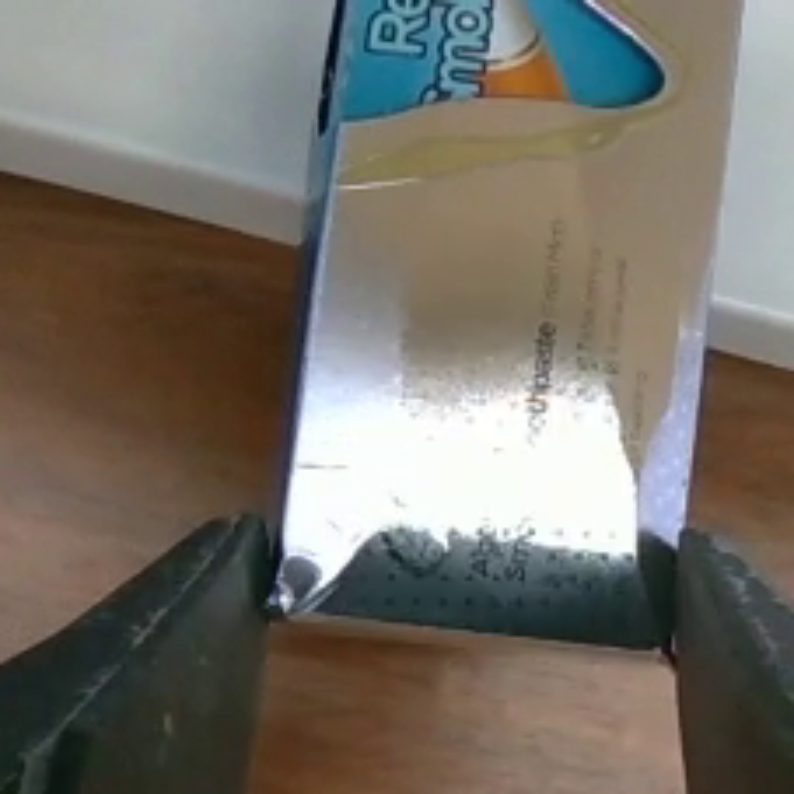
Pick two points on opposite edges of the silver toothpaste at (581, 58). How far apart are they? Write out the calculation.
Physical size ~ 4.6 cm
Edges: (334, 32), (731, 74)
Size in pixels = sqrt((731 - 334)**2 + (74 - 32)**2) = 399 px
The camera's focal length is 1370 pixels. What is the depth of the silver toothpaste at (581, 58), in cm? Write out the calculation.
Depth = focal length * physical size / size in pixels = 1370 * 4.6 / 399 = 15.8 cm
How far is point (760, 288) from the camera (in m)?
0.204
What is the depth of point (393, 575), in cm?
14.5
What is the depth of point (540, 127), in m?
0.157
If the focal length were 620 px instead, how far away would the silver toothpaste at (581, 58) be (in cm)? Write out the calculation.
Depth = focal length * physical size / size in pixels = 620 * 4.6 / 399 = 7.1 cm
